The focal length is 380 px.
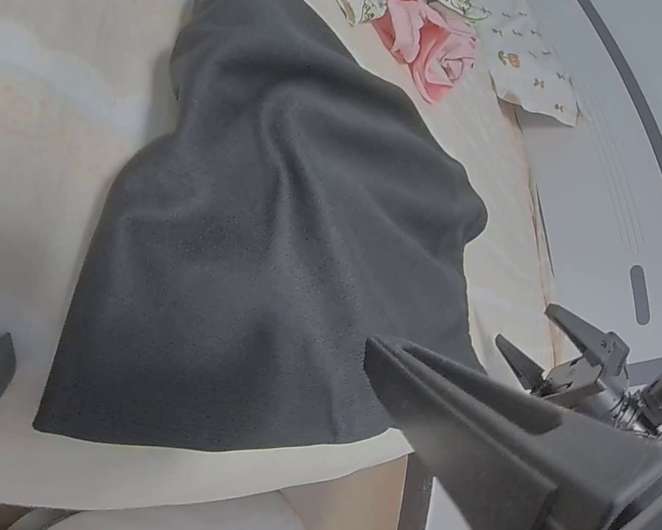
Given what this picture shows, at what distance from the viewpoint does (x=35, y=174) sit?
82 mm

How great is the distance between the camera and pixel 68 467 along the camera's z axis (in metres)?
0.092

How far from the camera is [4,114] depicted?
7.3cm

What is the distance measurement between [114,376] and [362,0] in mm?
336

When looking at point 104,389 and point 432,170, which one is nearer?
point 104,389

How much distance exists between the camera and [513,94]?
1.030 metres

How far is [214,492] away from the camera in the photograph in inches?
5.80

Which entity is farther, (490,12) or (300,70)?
(490,12)

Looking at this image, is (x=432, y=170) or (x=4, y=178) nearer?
(x=4, y=178)

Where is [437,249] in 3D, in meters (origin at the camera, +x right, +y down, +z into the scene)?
(0.074, -0.009, 0.280)

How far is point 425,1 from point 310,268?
1.133 feet

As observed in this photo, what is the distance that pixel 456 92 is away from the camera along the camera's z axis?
595mm

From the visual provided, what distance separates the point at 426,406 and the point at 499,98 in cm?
119.7

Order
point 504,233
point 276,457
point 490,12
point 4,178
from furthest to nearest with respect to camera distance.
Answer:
point 490,12 → point 504,233 → point 276,457 → point 4,178

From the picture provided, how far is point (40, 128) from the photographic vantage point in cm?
8.3

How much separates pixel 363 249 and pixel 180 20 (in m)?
0.134

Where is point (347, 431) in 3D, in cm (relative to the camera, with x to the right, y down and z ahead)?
(1.0, 7.1, 17.1)

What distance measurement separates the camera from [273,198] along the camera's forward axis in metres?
0.139

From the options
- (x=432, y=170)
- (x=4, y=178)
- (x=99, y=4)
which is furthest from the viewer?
(x=432, y=170)

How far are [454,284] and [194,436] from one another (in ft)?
0.728

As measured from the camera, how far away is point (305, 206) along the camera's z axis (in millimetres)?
151

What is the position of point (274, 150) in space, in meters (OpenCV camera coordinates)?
(-0.020, -0.042, 0.140)

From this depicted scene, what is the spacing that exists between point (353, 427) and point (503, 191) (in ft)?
2.361
